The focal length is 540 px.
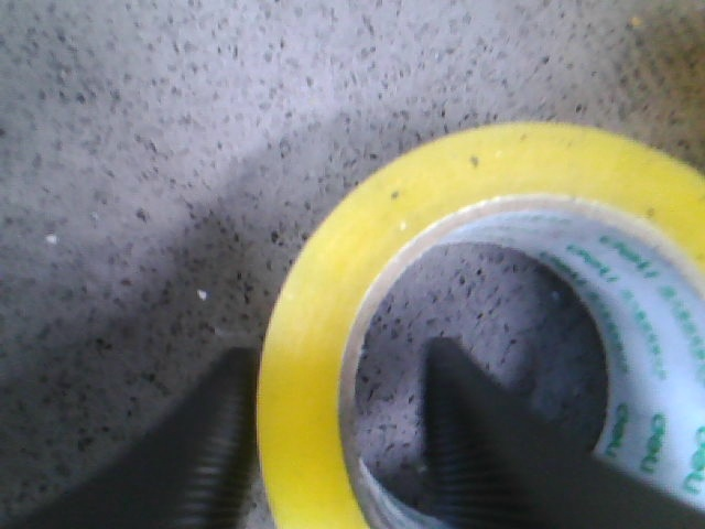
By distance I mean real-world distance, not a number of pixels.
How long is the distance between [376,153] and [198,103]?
0.163 feet

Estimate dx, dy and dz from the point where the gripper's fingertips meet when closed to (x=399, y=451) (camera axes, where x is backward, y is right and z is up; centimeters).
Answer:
(-2.7, 1.3, -2.2)

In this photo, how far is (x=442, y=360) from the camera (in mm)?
103

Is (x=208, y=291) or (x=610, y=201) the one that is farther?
(x=208, y=291)

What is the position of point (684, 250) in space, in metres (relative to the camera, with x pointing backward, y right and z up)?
(-0.105, 0.064, -0.002)

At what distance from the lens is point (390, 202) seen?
0.10m

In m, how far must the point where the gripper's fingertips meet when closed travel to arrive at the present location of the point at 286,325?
0.03

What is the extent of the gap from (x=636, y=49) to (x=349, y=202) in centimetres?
11.6

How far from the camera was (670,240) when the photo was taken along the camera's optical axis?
105 millimetres

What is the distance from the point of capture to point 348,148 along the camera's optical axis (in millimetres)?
149

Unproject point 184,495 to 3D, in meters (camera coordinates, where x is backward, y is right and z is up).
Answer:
(-0.062, -0.019, -0.029)

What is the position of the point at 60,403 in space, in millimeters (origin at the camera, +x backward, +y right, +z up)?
(-136, -73, -40)

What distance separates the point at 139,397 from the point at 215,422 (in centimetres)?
6.8

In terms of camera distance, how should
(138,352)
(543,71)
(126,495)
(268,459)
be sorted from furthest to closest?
1. (543,71)
2. (138,352)
3. (268,459)
4. (126,495)

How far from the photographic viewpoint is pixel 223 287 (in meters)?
0.14

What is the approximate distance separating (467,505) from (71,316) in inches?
4.15

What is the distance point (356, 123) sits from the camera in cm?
15.0

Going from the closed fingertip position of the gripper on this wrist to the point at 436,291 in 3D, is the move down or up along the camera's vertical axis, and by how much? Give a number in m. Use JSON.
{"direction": "up", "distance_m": 0.020}

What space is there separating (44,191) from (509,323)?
0.13m

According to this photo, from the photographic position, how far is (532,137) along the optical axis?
10.3 cm

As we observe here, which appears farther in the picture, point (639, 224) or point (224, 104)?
point (224, 104)

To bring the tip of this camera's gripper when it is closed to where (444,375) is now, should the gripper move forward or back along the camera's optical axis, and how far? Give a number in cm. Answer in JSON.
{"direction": "back", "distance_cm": 1.9}

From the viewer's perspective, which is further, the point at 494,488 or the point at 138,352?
the point at 138,352

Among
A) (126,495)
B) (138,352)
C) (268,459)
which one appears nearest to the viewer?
(126,495)

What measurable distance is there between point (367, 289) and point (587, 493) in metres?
0.05

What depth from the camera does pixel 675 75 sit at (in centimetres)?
16.2

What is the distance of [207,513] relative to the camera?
0.07 m
